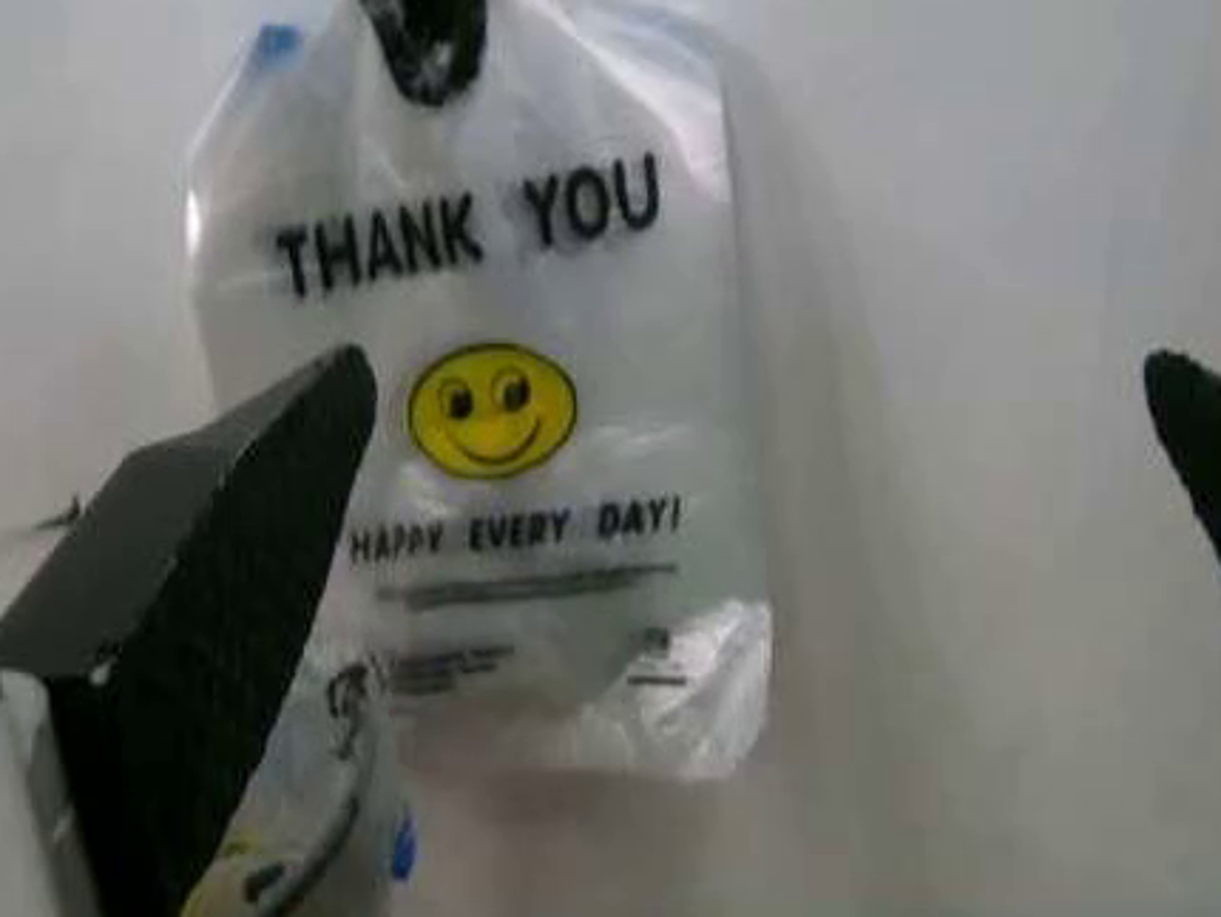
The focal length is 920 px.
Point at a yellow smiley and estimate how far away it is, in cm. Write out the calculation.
Position in the image: (492, 410)
Edge pixels: (410, 411), (575, 411)
Span in pixels = 575 - 410 = 165 px
Real span ~ 10.5 cm
Depth = focal length * real span / span in pixels = 920 * 10.5 / 165 = 58.5 cm
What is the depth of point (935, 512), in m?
0.577
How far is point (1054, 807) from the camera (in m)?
0.610
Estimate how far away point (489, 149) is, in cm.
52.6
